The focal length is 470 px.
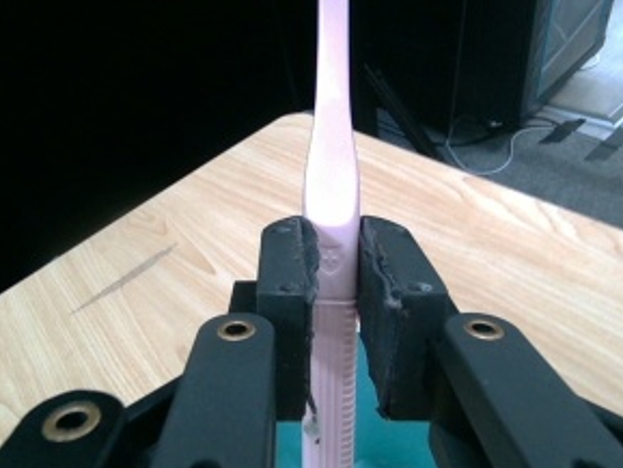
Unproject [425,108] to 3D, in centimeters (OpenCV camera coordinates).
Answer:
(33.9, -37.3, 140.9)

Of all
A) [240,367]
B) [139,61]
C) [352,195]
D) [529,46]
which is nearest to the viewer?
[240,367]

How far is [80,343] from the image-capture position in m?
0.31

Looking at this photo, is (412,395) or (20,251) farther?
(20,251)

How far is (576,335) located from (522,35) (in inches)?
47.68

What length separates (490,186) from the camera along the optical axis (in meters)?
0.36

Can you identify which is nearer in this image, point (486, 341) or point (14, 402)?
point (486, 341)

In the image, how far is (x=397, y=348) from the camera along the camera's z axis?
0.08m

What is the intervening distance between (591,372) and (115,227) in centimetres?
35.7

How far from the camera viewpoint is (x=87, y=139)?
0.78 m

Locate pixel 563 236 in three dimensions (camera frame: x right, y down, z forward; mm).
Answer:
(163, 1, 309)

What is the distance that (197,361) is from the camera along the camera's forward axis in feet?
0.21

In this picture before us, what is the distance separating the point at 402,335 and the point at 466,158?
1.46 m

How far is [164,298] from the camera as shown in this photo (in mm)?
328

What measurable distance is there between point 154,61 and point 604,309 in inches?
30.84

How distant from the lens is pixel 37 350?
1.027 feet

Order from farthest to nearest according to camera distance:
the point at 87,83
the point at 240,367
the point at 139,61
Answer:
the point at 139,61 > the point at 87,83 > the point at 240,367

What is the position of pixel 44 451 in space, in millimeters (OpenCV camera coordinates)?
(-30, 24, 51)

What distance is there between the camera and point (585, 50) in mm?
1618

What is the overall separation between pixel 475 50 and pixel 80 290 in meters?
1.29

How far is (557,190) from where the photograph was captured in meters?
1.28

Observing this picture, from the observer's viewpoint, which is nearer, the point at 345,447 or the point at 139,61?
the point at 345,447
